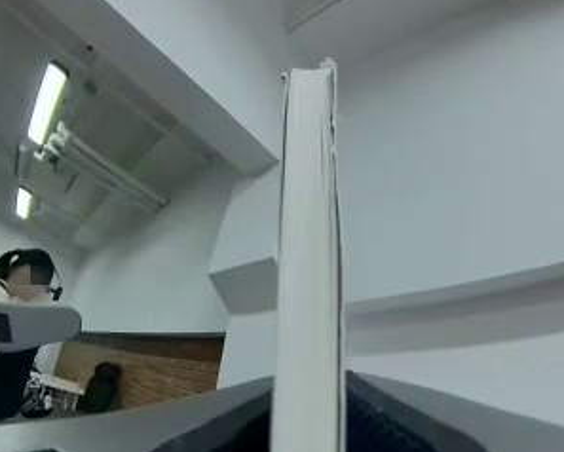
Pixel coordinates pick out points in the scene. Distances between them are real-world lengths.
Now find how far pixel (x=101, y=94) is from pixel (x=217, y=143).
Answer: Pixel (x=217, y=143) and pixel (x=101, y=94) sit about 212 cm from each other.
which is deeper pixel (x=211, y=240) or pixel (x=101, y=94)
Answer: Ranking pixel (x=211, y=240) and pixel (x=101, y=94) by depth, the farther comes out as pixel (x=101, y=94).
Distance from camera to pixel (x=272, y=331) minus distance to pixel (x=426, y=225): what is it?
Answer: Pixel (x=272, y=331) is more remote from the camera than pixel (x=426, y=225) by 20 cm.
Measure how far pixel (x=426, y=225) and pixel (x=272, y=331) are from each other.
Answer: Straight-line distance, pixel (x=426, y=225) to pixel (x=272, y=331): 68 cm.
